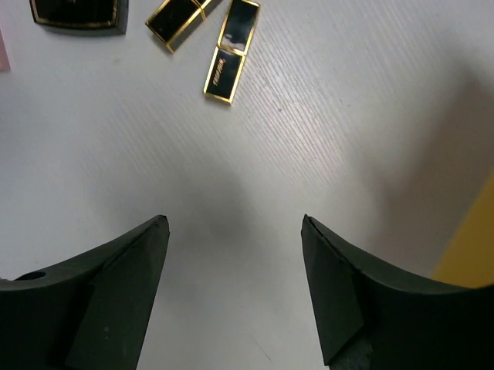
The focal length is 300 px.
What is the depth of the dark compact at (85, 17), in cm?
21.1
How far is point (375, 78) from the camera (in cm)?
25.0
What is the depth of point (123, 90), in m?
0.247
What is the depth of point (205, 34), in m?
0.241
